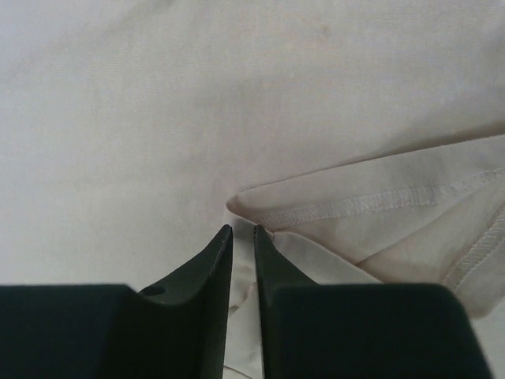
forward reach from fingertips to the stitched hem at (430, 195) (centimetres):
1
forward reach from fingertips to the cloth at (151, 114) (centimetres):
6
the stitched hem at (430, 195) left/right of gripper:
right
